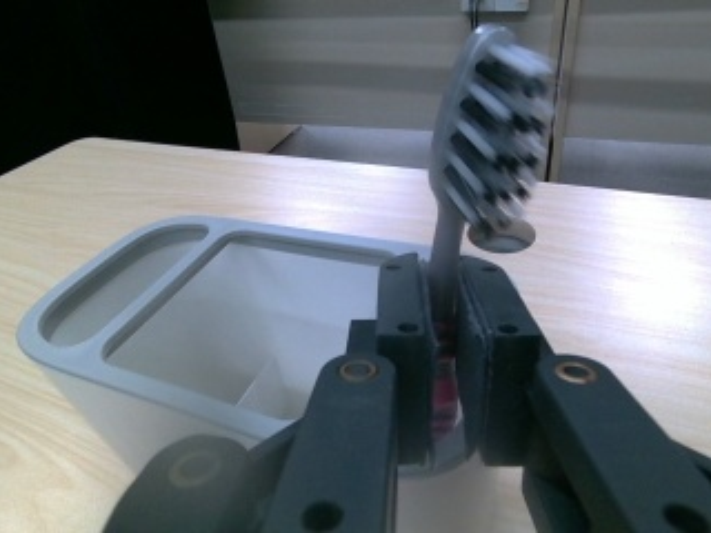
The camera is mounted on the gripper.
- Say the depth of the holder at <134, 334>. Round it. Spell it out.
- Sixteen centimetres.
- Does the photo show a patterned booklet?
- Nope.
